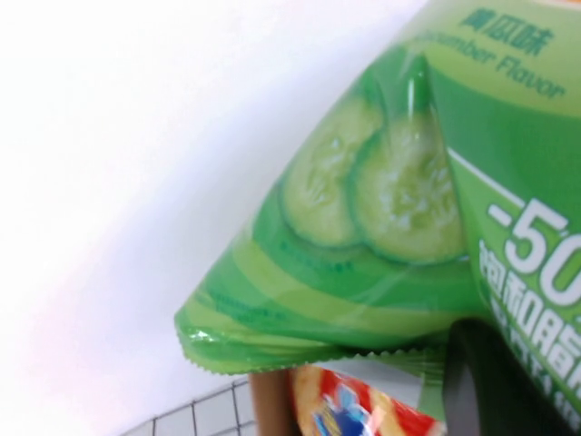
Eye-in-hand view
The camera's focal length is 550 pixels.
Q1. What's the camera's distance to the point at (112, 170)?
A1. 361mm

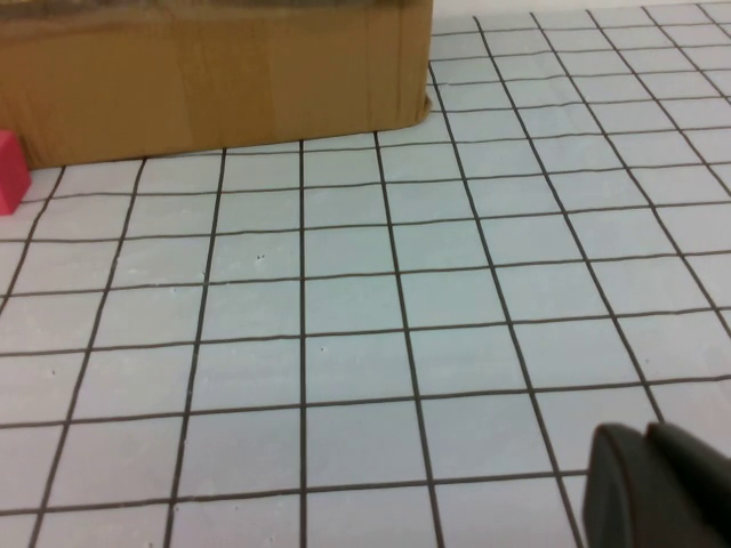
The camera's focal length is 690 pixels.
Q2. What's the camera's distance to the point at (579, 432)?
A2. 275mm

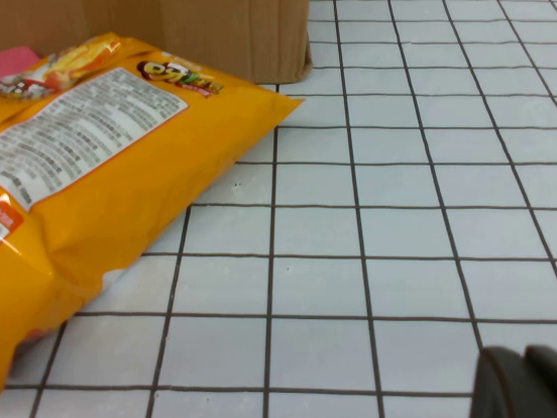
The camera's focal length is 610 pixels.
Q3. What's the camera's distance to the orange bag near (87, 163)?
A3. 258mm

